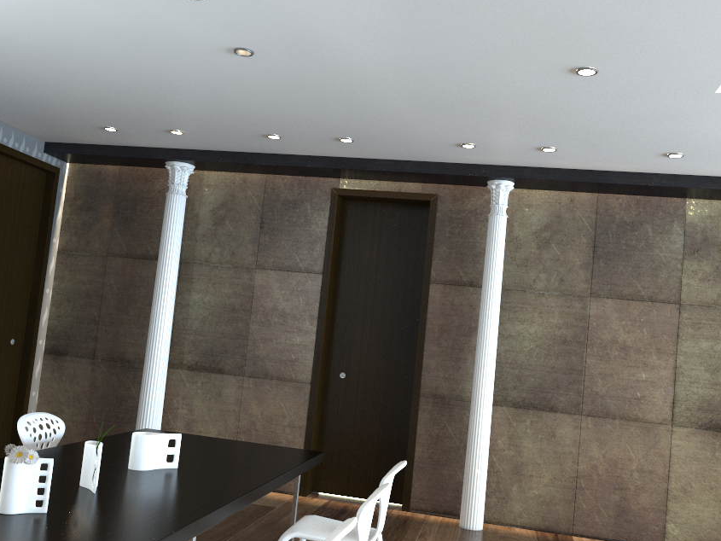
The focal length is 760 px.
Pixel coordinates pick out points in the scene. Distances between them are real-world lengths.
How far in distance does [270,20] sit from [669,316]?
14.0ft

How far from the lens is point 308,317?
691 centimetres

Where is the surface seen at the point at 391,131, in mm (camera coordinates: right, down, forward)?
(228, -1030, 5636)

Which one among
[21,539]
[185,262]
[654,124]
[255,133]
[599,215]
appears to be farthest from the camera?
[185,262]

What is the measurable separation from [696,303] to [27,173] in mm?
6066

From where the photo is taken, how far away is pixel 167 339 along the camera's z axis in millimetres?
6876

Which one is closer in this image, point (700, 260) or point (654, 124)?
point (654, 124)

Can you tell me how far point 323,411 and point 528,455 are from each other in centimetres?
189

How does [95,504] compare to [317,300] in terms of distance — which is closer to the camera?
[95,504]

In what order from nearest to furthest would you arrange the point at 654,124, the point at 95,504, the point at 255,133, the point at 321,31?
1. the point at 95,504
2. the point at 321,31
3. the point at 654,124
4. the point at 255,133

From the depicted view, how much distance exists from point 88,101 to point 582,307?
431 centimetres

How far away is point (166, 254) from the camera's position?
6.90 m

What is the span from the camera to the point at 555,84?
4.33 m

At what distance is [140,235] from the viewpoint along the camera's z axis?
288 inches

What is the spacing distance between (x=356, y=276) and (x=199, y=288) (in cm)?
149

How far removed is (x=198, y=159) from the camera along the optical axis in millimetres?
6817

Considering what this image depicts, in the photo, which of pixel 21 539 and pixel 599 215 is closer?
pixel 21 539

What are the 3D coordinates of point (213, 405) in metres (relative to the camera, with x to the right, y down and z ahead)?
(-1.36, 1.25, 6.99)

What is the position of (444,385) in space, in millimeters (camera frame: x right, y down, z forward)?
(731, 1005, 6618)

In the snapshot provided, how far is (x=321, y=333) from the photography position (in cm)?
687

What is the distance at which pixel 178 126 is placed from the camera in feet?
20.0

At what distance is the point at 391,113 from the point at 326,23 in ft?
4.75

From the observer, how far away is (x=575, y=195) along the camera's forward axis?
259 inches
